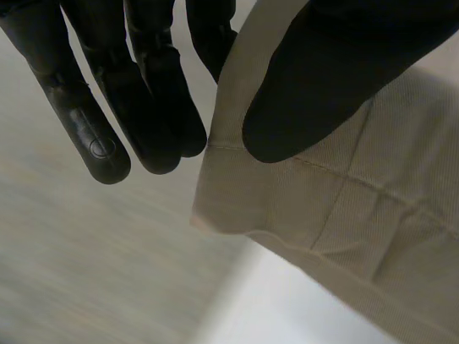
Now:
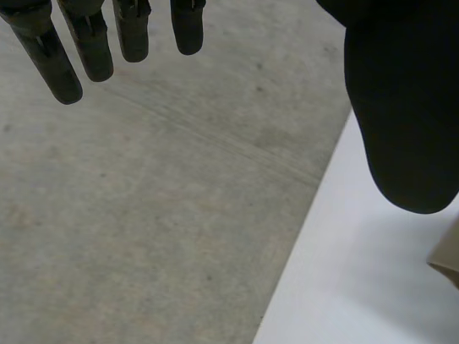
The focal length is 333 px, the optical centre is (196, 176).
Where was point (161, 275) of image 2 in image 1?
[173, 216]
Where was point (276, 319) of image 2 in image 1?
[264, 258]
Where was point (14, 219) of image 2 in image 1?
[45, 154]
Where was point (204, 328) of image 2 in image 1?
[202, 261]
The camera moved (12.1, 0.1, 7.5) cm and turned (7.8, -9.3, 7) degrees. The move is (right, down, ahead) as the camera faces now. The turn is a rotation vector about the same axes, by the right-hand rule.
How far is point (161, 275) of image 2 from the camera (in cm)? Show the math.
Match in image 1: (173, 216)
Lens distortion: small
With the camera's turn undone = (173, 216) rotated by (-7.8, 9.3, -7) degrees = (235, 262)
Parallax in x = 235 - 161 = 74 px
Pixels from centre = 235 - 196 = 39 px
Depth = (focal length × move right - pixels from centre × move ahead) / parallax = (333 × 12.1 - 39 × 7.5) / 74 = (4029.3 - 292.5) / 74 = 3736.8 / 74 = 50.5 cm
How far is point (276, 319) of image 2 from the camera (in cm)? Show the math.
Match in image 1: (264, 258)
Lens distortion: small
With the camera's turn undone = (264, 258) rotated by (-7.8, 9.3, -7) degrees = (341, 300)
Parallax in x = 341 - 276 = 65 px
Pixels from centre = 341 - 196 = 145 px
Depth = (focal length × move right - pixels from centre × move ahead) / parallax = (333 × 12.1 - 145 × 7.5) / 65 = (4029.3 - 1087.5) / 65 = 2941.8 / 65 = 45.3 cm
